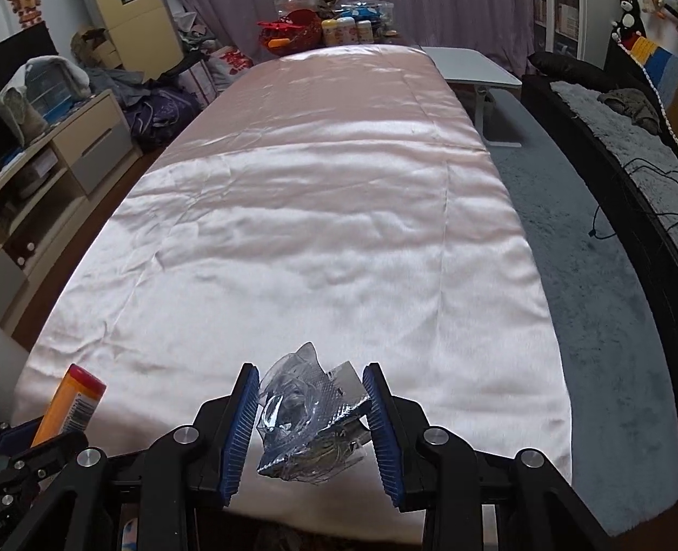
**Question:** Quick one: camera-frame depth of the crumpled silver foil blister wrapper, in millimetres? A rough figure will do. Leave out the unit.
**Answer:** 103

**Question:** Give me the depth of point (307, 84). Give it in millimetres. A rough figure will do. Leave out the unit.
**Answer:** 628

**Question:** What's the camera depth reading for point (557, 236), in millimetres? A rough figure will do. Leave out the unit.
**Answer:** 782

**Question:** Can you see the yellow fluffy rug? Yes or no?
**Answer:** No

